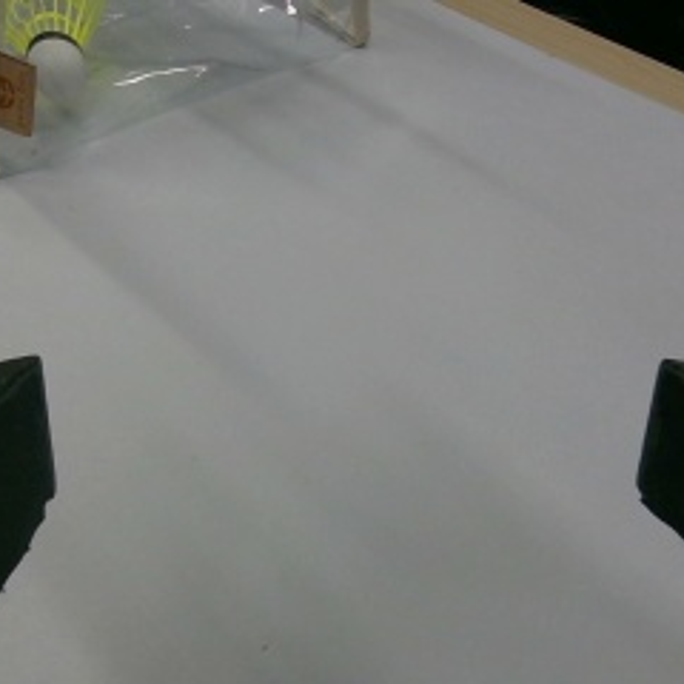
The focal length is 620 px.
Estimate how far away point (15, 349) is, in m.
0.228
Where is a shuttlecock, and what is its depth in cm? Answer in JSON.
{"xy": [38, 35], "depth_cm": 29.0}
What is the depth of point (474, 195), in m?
0.296
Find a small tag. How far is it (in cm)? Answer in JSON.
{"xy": [15, 92], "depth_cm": 26.1}
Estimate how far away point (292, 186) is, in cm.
29.3
